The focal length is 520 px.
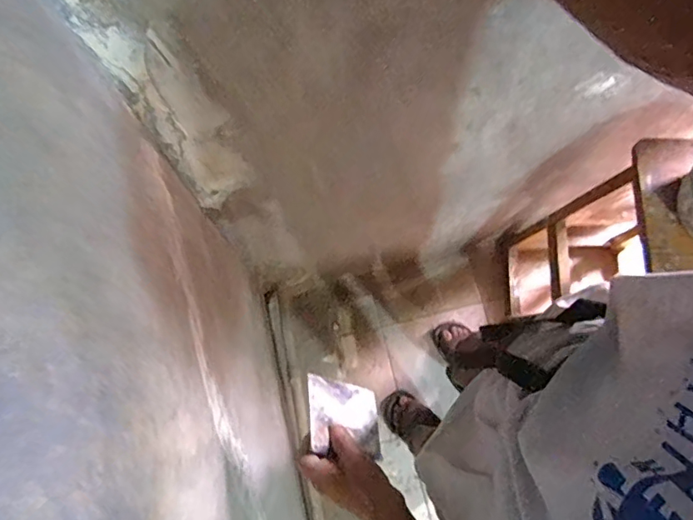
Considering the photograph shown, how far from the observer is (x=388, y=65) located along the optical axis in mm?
607

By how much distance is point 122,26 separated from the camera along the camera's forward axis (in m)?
0.471

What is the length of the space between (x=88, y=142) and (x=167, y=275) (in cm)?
18.1

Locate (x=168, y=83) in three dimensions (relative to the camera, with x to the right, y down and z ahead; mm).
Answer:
(-185, -184, 550)

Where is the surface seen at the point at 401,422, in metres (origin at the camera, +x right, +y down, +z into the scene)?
(0.146, 0.422, 1.347)

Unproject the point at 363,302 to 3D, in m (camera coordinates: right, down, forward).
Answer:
(0.050, 0.120, 1.454)

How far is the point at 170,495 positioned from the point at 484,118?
651 mm

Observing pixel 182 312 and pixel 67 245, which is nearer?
pixel 67 245

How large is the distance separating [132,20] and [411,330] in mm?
1123

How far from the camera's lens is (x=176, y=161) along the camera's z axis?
0.676m

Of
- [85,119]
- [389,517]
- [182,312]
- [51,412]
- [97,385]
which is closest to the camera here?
[51,412]

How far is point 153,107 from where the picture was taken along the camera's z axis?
1.883 ft

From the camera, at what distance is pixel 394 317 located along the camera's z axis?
1452mm

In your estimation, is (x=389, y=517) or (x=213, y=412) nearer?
(x=389, y=517)

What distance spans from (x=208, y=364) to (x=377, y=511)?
27.6 centimetres

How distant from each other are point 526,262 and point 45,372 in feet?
4.341

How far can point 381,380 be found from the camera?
1413mm

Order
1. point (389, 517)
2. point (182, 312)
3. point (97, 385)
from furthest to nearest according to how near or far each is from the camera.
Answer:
point (182, 312), point (389, 517), point (97, 385)

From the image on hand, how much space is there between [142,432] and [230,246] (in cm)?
56.6

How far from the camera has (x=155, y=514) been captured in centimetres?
39.7

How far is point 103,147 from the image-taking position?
478 millimetres

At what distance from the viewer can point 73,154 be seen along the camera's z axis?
404mm
